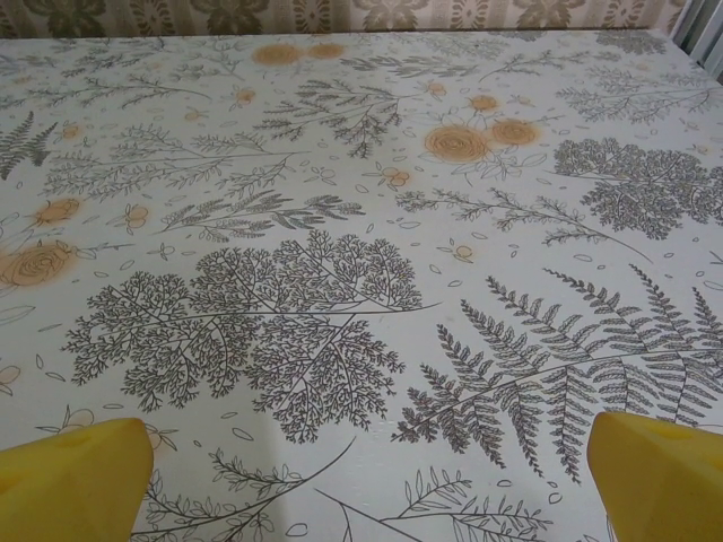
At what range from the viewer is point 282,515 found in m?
0.145

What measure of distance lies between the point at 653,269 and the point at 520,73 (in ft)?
0.654

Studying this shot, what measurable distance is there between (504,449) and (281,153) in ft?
0.679

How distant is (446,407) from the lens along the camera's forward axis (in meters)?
0.170

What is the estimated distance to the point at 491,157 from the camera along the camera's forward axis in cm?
27.2

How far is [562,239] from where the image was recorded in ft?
0.743

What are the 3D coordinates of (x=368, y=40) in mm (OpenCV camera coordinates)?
(3, -199, 379)

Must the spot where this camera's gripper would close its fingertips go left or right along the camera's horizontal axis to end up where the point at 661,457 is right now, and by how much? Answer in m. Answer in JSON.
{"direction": "right", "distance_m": 0.048}

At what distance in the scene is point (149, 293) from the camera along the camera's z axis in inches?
8.04

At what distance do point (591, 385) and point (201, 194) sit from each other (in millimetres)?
216

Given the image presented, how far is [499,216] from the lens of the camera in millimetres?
238

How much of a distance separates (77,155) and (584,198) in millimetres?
307

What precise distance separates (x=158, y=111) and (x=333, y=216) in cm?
16.7

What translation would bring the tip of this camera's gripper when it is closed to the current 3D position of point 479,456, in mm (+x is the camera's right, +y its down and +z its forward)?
(40, 31, 64)

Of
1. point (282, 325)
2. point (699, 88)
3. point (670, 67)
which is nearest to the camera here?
point (282, 325)

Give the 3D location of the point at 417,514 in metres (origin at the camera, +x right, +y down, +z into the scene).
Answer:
(0.017, 0.081, 0.146)

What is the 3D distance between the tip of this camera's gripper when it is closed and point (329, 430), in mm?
76

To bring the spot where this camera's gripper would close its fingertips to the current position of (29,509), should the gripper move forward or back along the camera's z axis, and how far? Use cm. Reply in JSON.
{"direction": "back", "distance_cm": 3.1}

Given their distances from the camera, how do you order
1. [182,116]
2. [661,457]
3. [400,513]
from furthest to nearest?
[182,116] → [400,513] → [661,457]

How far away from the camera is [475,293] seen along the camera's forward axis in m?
0.205

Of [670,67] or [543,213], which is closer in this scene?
[543,213]

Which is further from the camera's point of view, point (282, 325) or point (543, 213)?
point (543, 213)

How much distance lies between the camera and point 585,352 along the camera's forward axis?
18.4 cm

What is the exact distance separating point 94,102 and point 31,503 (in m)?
0.330

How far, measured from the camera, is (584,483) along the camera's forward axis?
15.1cm

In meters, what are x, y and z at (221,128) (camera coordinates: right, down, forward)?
(-0.095, -0.095, 0.292)
